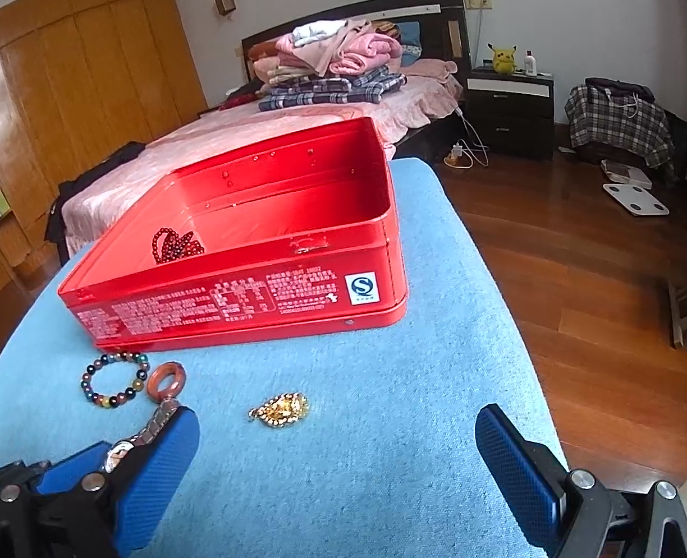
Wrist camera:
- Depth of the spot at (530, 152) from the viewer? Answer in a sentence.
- The scene depth at the spot at (530, 152) is 160.3 cm.
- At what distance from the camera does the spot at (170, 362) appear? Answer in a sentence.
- The camera sees the spot at (170, 362) at a depth of 19.9 cm.
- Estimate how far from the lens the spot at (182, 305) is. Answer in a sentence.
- As far as I can tell, the spot at (182, 305) is 18.7 cm from the camera.
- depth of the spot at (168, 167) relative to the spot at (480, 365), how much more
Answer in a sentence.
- Relative to the spot at (480, 365), the spot at (168, 167) is further back by 78.1 cm.
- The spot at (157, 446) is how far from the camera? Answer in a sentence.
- The camera sees the spot at (157, 446) at a depth of 7.5 cm.
